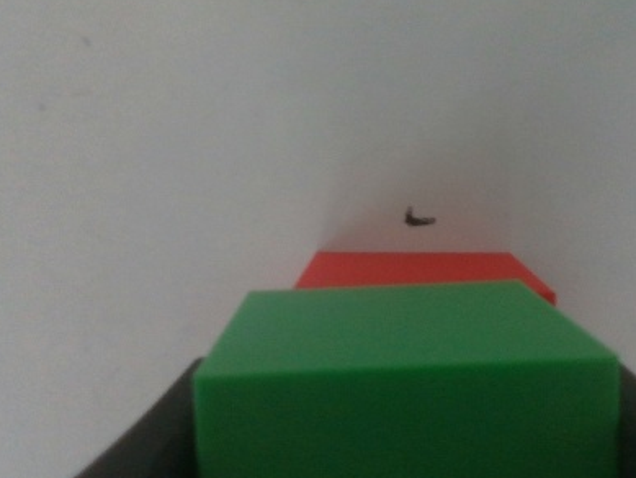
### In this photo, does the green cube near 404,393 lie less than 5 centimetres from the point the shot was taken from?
nope

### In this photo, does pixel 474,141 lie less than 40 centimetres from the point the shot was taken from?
yep

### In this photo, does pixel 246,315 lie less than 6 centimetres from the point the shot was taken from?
nope

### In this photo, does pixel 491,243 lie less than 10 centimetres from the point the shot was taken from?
nope

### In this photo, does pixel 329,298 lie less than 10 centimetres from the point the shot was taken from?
nope

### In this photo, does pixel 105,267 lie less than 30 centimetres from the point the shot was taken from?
yep

